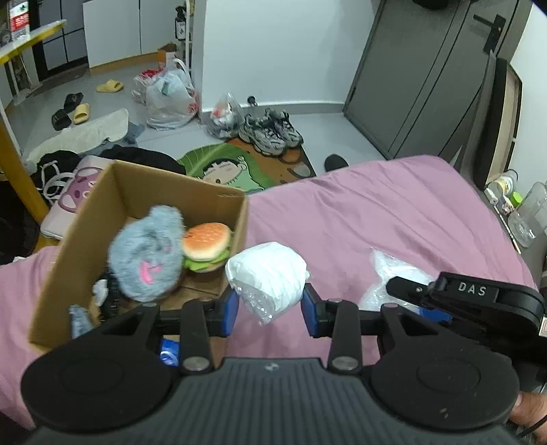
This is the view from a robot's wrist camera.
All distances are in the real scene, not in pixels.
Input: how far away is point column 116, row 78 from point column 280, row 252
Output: ~2.007m
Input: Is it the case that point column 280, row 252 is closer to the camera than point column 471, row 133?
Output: yes
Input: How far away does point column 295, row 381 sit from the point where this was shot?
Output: ~0.054m
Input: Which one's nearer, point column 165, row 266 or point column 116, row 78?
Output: point column 165, row 266
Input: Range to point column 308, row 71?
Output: ~1.149m
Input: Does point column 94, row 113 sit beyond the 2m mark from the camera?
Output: no
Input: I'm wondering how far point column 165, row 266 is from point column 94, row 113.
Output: ~1.486m
